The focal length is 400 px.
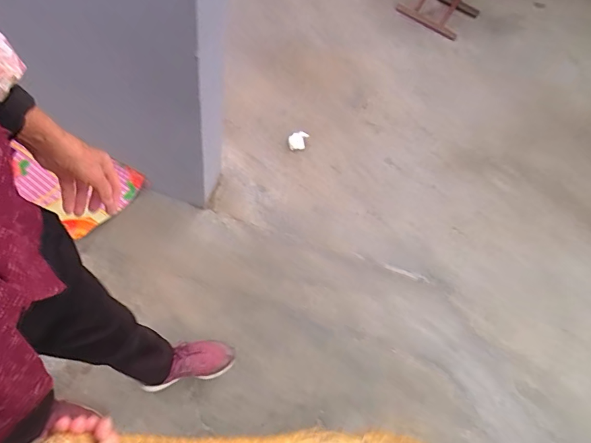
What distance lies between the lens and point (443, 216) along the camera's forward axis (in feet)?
4.622

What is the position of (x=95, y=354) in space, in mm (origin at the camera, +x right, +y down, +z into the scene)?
(-331, 220, 636)

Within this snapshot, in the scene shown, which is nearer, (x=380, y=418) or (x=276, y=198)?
(x=380, y=418)

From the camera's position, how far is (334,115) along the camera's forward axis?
1.623 m

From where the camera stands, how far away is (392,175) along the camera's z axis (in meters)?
1.504

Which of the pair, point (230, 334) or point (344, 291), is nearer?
point (230, 334)

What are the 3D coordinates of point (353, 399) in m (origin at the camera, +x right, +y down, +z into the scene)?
(0.149, 0.464, 1.064)

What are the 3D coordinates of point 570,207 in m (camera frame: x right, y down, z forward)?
(0.944, -0.047, 1.490)

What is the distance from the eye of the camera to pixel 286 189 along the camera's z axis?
1.397m

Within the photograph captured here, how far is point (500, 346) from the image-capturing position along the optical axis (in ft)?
3.998

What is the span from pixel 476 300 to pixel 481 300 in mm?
15

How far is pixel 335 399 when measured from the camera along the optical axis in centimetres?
106.1

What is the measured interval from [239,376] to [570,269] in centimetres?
109.3

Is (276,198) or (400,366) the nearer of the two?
(400,366)

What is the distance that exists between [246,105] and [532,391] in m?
1.307

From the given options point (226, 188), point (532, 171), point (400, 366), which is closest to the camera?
point (400, 366)

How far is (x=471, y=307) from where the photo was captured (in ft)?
4.145

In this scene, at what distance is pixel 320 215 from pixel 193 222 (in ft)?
1.393

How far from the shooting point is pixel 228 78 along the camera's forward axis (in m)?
1.594

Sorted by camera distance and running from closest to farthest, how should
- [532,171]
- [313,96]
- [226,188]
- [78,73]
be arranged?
[78,73]
[226,188]
[532,171]
[313,96]

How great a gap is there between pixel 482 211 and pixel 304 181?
2.001 feet

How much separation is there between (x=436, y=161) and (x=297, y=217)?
1.957ft

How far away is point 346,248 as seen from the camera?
4.309 ft
